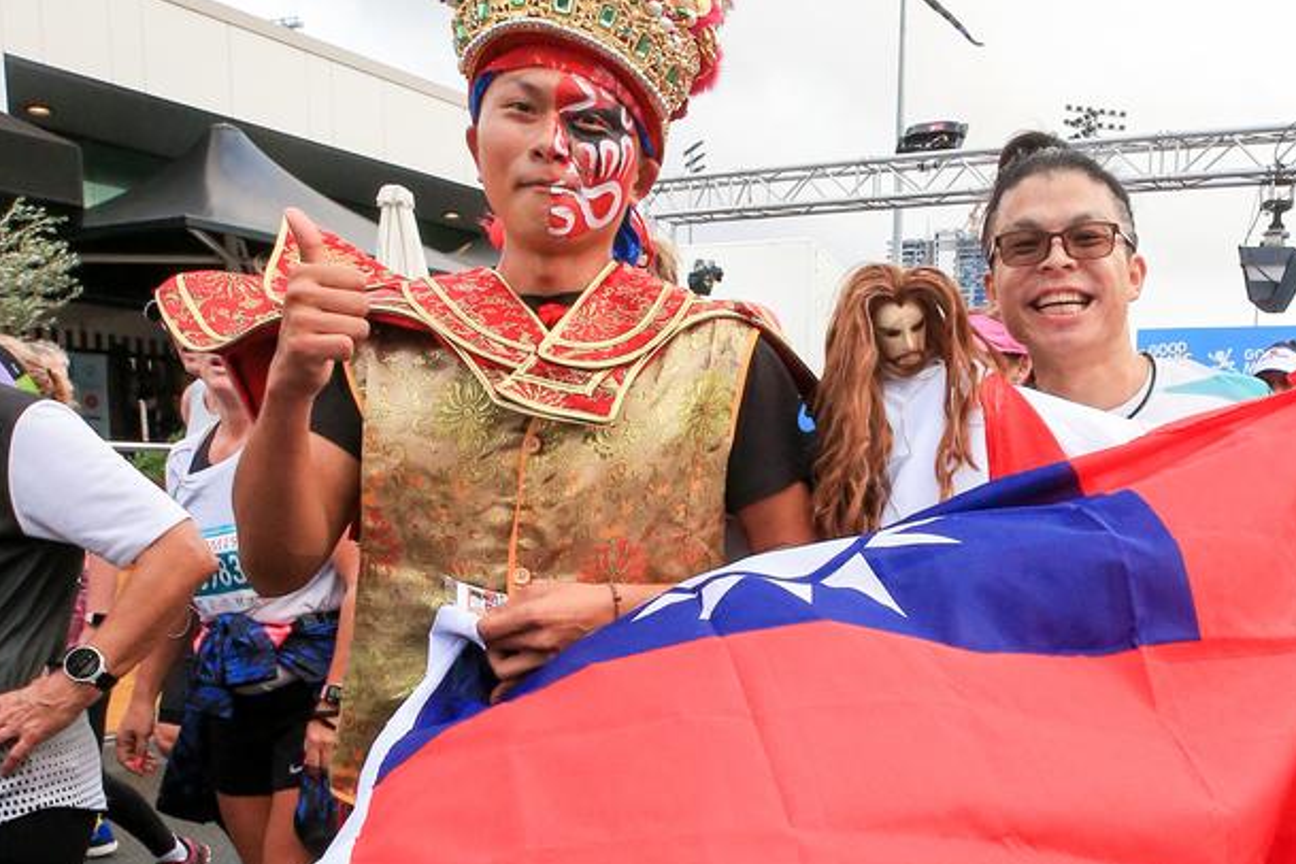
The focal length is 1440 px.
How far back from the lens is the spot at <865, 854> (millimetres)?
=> Around 966 mm.
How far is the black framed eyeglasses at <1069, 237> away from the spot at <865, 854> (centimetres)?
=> roughly 74.7 cm
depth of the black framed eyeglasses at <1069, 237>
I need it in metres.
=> Approximately 1.455 m.
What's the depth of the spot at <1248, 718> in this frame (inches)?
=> Around 44.5 in.
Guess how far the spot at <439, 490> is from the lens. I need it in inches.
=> Depth: 49.1 in.
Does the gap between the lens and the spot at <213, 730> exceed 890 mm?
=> Yes
